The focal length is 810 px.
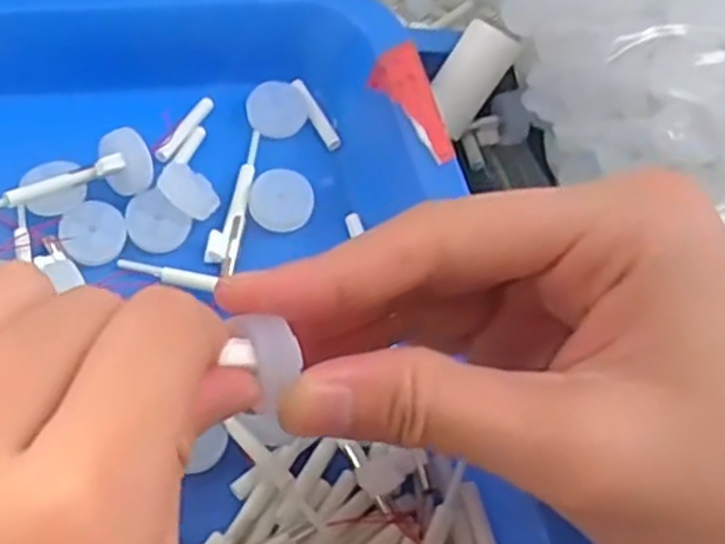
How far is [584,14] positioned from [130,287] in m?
0.175

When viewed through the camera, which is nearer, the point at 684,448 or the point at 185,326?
the point at 185,326

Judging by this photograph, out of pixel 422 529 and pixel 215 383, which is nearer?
pixel 215 383

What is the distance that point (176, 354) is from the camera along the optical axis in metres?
0.123

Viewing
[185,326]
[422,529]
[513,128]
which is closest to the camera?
[185,326]

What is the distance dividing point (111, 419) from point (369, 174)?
194 millimetres

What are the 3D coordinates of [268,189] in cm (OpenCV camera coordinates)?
(-3.2, -2.7, 26.9)

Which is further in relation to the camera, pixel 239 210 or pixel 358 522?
pixel 239 210

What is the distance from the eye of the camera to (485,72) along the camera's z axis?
321mm

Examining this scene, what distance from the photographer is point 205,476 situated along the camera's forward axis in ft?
0.716

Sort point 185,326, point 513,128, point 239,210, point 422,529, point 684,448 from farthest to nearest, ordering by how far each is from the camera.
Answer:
point 513,128 > point 239,210 > point 422,529 > point 684,448 > point 185,326

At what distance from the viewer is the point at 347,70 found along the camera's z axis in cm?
29.4

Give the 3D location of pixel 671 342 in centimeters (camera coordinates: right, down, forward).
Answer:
(5.2, 1.3, 15.7)

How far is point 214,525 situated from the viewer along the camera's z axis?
0.213 meters

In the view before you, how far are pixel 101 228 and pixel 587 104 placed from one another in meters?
0.164

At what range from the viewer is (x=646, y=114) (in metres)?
0.281

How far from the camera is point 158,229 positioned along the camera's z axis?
0.828ft

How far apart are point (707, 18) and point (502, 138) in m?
0.086

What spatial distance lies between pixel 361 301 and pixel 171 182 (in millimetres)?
116

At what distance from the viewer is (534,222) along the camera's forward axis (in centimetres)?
16.1

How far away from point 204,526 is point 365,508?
0.143 feet

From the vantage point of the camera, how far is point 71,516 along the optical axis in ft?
0.301

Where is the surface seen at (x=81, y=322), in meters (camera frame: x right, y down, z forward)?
(-0.044, 0.008, 0.121)
